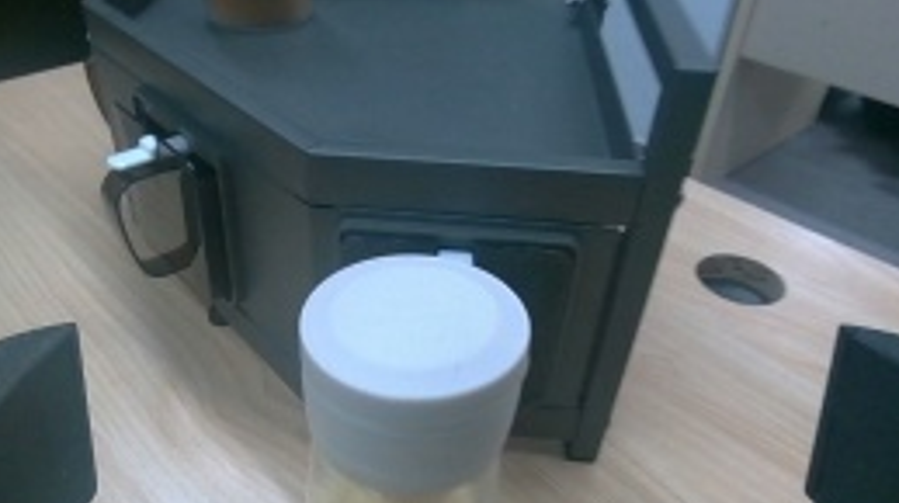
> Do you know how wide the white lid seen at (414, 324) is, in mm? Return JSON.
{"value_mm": 55}
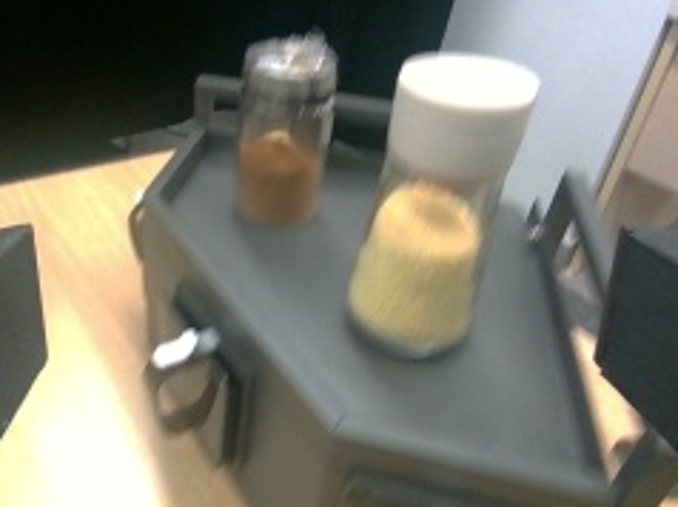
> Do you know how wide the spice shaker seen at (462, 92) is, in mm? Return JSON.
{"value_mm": 55}
